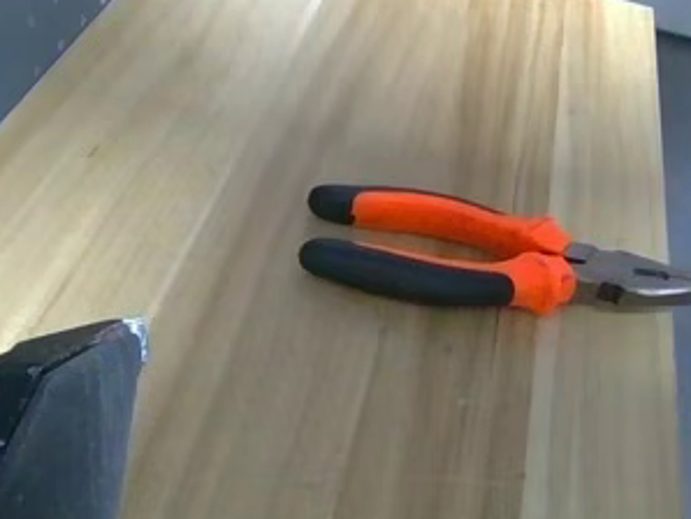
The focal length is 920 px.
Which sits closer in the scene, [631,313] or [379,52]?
[631,313]

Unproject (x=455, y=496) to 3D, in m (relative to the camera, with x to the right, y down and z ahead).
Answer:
(0.035, 0.076, 0.288)

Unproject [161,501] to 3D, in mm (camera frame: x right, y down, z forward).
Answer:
(-55, 73, 273)

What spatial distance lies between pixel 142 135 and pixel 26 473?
1.115 feet

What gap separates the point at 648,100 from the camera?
0.487m

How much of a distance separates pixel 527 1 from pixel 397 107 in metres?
0.158

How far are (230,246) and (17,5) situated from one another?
138 millimetres

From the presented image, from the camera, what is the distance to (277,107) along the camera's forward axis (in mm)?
430

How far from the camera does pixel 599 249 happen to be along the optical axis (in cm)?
38.9

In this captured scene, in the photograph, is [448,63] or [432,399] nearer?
[432,399]

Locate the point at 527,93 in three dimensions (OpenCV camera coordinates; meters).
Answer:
(0.094, -0.086, 0.471)

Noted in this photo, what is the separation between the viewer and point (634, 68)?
510 mm

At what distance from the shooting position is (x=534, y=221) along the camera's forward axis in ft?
1.214

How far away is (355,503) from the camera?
0.281 m

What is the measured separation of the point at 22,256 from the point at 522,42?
30.4cm

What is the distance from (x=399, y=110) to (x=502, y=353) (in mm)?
156

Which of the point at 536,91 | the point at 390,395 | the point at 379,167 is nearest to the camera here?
the point at 390,395

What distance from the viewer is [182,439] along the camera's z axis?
0.949 ft

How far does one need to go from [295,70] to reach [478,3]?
0.144m

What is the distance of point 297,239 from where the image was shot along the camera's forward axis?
36.5 cm

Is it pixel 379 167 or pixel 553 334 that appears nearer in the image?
pixel 553 334

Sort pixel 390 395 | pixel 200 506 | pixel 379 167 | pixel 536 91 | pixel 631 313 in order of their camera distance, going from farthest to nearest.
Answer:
pixel 536 91 > pixel 379 167 > pixel 631 313 > pixel 390 395 > pixel 200 506

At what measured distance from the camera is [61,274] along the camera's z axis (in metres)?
0.332
